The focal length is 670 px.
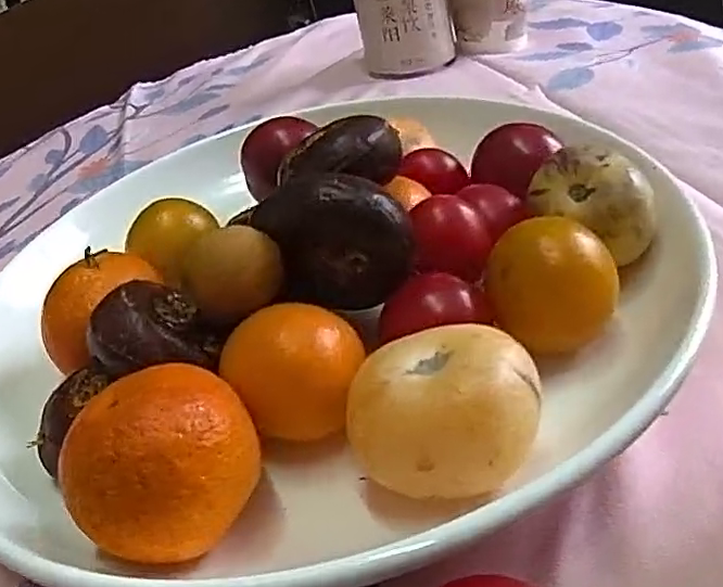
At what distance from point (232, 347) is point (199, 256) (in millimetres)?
27

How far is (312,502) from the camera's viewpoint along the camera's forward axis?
157 millimetres

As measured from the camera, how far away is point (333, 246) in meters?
0.17

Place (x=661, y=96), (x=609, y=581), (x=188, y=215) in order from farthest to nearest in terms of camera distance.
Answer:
(x=661, y=96) → (x=188, y=215) → (x=609, y=581)

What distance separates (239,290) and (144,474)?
58 mm

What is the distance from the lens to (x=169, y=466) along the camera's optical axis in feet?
0.42

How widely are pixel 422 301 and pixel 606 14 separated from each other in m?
0.45

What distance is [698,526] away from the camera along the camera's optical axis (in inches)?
5.34

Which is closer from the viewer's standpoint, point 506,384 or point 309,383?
point 506,384

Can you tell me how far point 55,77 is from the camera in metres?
1.05

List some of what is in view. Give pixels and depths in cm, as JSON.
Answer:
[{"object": "drink can", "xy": [402, 12], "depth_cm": 43.9}]

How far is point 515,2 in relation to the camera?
45.4 centimetres

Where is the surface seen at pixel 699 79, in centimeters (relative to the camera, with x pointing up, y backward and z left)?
(13.8, -35.0, -19.4)

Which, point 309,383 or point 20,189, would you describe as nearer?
point 309,383

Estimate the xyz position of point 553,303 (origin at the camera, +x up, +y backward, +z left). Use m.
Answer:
(-0.002, -0.169, -0.049)

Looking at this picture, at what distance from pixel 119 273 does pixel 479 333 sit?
0.401 ft

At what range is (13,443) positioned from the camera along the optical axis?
190 mm

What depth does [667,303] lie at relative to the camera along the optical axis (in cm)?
17.1
